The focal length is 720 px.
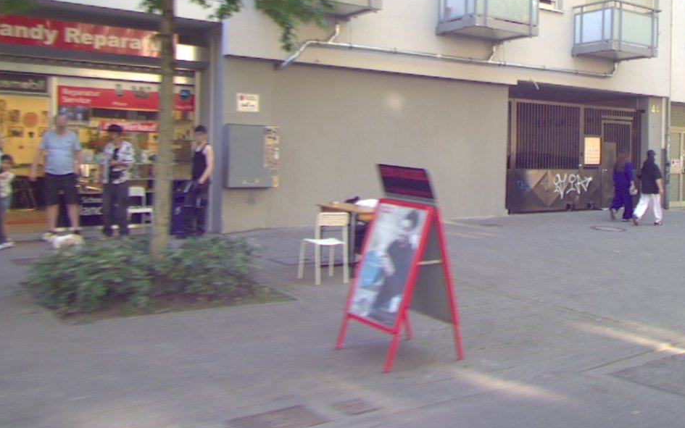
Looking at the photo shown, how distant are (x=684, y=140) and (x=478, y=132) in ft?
27.8

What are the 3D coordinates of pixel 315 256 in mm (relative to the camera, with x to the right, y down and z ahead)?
(-344, 544, 9931)

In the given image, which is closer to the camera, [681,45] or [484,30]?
[484,30]

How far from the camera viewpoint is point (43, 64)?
1163cm

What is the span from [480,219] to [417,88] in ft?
9.42

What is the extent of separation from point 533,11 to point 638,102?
21.4ft

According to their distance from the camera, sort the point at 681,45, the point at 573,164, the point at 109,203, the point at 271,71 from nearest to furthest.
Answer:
the point at 109,203 < the point at 271,71 < the point at 573,164 < the point at 681,45

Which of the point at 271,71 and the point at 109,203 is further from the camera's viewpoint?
the point at 271,71

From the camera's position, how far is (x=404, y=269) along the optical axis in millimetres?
8953

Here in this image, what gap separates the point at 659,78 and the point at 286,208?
1121cm

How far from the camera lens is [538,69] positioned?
622 inches

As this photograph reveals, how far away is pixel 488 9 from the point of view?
43.7ft

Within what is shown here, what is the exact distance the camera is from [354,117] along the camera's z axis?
13671mm

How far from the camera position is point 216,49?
12.5 meters

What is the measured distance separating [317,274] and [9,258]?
4122 mm

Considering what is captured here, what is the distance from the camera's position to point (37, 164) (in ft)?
38.2

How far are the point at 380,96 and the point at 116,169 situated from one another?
509 cm

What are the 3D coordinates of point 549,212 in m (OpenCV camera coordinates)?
(4.77, -0.02, 16.23)

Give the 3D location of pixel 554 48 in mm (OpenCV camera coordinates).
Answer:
(4908, -3665, 16025)

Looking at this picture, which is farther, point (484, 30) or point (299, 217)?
point (484, 30)

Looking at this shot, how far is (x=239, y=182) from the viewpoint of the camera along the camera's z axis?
40.1 ft

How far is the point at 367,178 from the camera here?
13.9 m

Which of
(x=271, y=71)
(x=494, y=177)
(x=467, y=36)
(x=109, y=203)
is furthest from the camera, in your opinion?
(x=494, y=177)
